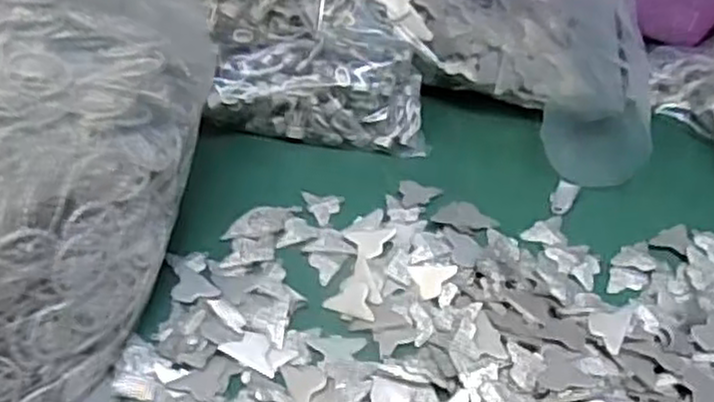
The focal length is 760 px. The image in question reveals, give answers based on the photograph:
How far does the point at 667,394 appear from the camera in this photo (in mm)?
431

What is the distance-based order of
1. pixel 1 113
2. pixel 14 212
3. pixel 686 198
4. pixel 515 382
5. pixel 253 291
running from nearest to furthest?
pixel 14 212
pixel 1 113
pixel 515 382
pixel 253 291
pixel 686 198

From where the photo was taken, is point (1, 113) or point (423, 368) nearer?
point (1, 113)

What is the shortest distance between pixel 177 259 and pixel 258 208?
70 mm

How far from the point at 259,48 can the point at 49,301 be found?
0.28 meters

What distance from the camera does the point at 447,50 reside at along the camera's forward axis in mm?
586

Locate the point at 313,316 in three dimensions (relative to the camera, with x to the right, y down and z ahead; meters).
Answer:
(-0.028, 0.073, 0.477)

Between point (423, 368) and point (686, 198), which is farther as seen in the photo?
point (686, 198)

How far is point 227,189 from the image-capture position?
54.8 centimetres

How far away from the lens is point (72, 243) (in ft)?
1.20

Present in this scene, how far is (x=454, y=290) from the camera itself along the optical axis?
0.49 meters

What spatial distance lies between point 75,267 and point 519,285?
27.0cm

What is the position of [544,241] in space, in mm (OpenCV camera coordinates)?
(126, 28, 526)

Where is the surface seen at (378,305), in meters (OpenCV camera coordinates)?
(0.013, 0.065, 0.476)

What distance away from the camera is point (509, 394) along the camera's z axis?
1.394ft

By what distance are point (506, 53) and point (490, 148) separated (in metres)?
0.08

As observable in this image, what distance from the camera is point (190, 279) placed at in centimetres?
48.7

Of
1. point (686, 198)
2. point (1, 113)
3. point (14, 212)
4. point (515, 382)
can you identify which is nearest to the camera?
point (14, 212)

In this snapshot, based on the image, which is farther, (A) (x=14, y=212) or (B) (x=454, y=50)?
(B) (x=454, y=50)

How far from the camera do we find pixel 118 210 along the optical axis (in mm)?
385

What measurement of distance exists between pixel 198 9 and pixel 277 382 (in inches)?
11.96

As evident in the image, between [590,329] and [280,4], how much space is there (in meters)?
0.32

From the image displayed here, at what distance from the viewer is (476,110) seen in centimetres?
62.3
